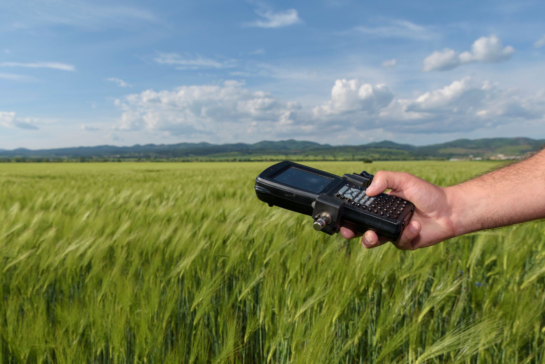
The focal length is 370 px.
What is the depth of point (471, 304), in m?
0.631
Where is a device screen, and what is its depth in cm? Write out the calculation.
Position in the image: (303, 180)
Endpoints: (273, 177), (327, 183)
Size in the image = √((327 − 273)² + (183 − 177)²) = 54 px
Physical size ≈ 7.2 cm
Distance from the camera = focal length × physical size ÷ size in the image = 370 × 7.2 ÷ 54 = 49.3 cm
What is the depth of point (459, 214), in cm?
50.8
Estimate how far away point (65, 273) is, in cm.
65.0
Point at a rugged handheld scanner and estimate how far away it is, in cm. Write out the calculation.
Position in the image: (333, 200)
Endpoints: (255, 178), (408, 221)
Size in the image = √((408 − 255)² + (221 − 178)²) = 159 px
Physical size ≈ 19.5 cm
Distance from the camera = focal length × physical size ÷ size in the image = 370 × 19.5 ÷ 159 = 45.4 cm
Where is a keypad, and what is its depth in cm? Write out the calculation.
Position in the image: (373, 202)
Endpoints: (338, 192), (402, 211)
Size in the image = √((402 − 338)² + (211 − 192)²) = 67 px
Physical size ≈ 8.4 cm
Distance from the camera = focal length × physical size ÷ size in the image = 370 × 8.4 ÷ 67 = 46.4 cm
